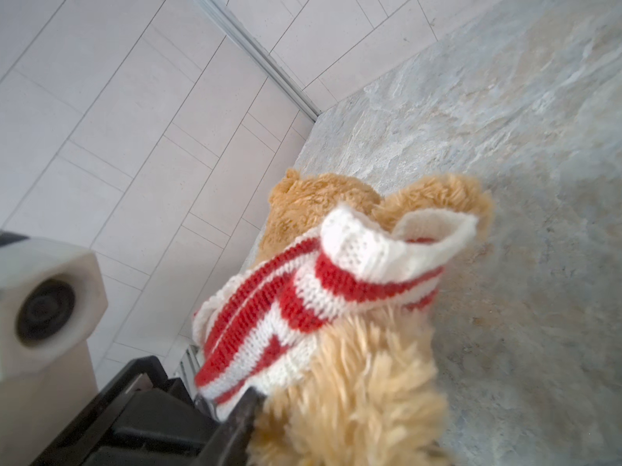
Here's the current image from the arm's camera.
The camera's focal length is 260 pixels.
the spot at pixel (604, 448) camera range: 13.2cm
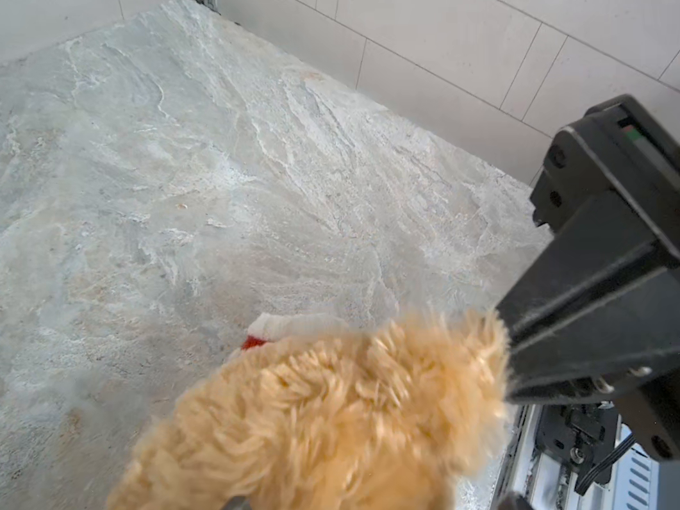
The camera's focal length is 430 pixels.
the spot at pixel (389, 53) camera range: 68.9cm
